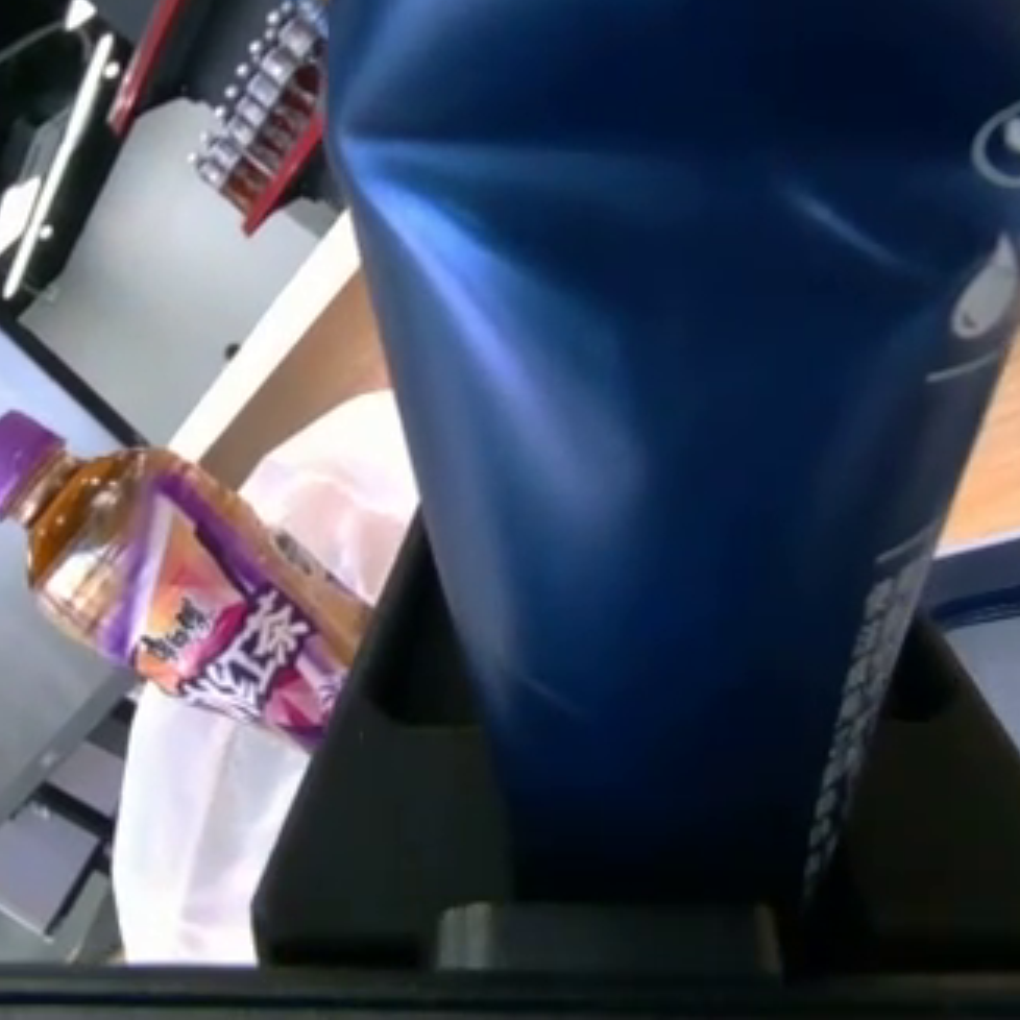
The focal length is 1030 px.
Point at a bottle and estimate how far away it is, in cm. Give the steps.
Position in the image: (189, 592)
Opposite edges: (109, 654), (209, 481)
Span in pixels = √((209 - 109)² + (654 - 481)²) = 200 px
Real span ≈ 5.9 cm
Distance = focal length · real span / span in pixels = 1030 · 5.9 / 200 = 30.4 cm
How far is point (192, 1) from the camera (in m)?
1.971
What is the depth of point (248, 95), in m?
2.064
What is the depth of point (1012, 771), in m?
0.076
